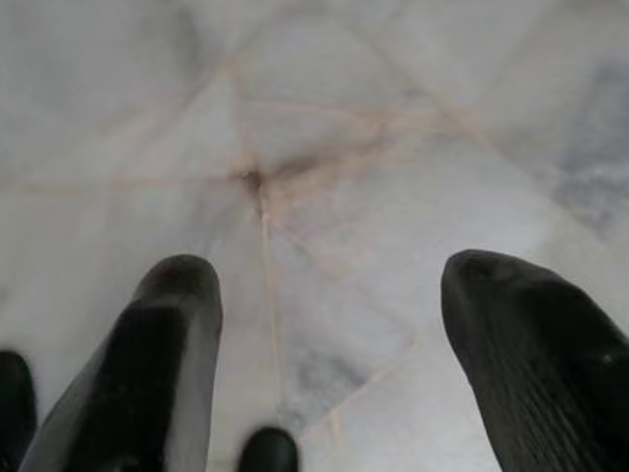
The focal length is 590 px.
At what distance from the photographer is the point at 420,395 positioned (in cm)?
66.4

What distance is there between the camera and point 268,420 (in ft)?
2.132

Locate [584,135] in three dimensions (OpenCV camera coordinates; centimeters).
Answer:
(32.2, -12.0, 72.1)

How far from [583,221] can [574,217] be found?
1.1cm

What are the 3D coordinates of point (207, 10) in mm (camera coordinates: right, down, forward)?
(-134, -280, 719)

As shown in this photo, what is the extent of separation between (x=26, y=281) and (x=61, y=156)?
0.503 ft

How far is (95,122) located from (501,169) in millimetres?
489

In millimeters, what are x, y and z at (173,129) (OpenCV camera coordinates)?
(-169, -127, 690)

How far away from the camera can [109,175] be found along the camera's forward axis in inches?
26.72

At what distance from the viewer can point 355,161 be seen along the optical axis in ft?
2.285

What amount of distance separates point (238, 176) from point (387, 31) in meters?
0.256

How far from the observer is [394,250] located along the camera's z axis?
68.5cm

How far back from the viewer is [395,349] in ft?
2.197

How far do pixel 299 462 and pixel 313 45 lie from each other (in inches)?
19.17

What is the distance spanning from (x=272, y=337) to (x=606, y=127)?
472mm

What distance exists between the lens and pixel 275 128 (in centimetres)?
69.6

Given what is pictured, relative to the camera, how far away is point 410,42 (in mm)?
723

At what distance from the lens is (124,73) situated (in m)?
0.702
